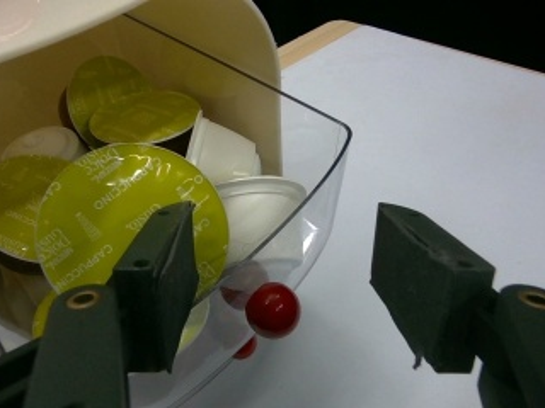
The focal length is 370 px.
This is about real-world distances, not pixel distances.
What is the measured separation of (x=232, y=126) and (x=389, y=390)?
177mm

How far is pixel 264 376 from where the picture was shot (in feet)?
0.751

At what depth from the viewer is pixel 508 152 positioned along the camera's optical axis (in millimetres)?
353

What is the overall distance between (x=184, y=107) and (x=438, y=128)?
11.85 inches

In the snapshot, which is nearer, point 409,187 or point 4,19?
point 4,19

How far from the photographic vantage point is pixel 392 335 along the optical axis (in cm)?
24.1

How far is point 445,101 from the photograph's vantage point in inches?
16.38

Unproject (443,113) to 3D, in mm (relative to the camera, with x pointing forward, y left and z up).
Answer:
(400, -181, 97)

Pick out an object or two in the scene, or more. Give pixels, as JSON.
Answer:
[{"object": "clear drawer", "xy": [324, 160]}]

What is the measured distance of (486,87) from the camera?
0.429m

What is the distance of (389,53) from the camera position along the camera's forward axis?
501mm

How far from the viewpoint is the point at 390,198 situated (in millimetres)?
323

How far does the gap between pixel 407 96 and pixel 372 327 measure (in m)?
0.289

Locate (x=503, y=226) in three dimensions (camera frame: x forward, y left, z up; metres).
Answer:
(0.295, -0.179, -0.018)

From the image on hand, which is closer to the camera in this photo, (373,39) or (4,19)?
(4,19)

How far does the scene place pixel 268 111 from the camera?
0.519 ft

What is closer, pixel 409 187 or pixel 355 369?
pixel 355 369

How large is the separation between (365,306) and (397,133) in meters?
0.201
